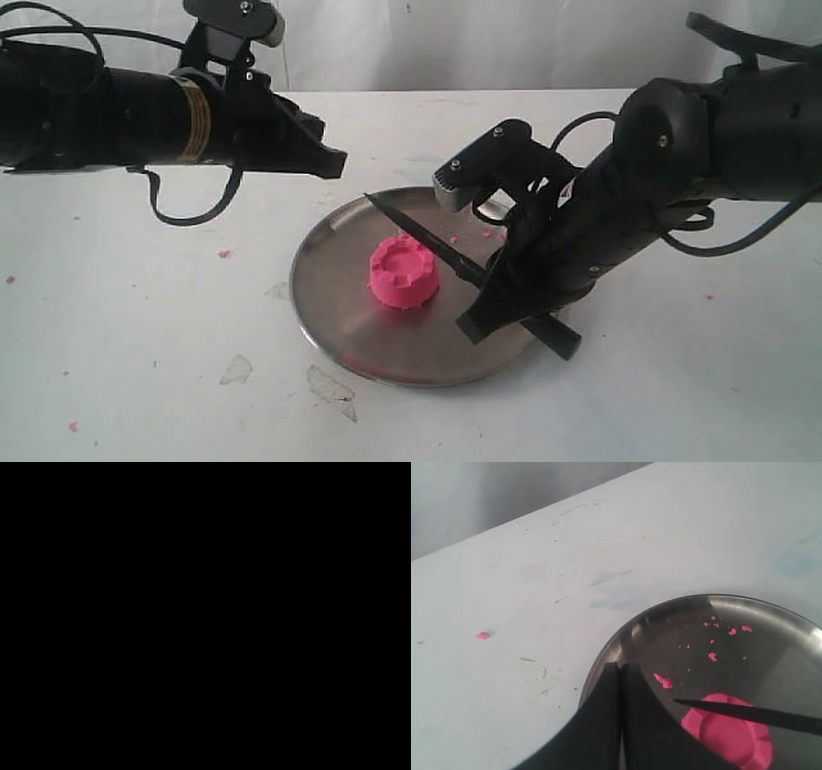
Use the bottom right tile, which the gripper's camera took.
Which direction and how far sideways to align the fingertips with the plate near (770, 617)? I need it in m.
0.153 m to the right
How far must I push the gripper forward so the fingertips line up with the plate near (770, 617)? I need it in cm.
19.2 cm
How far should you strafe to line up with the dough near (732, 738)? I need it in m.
0.082 m to the right
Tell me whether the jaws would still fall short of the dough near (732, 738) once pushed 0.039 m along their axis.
yes
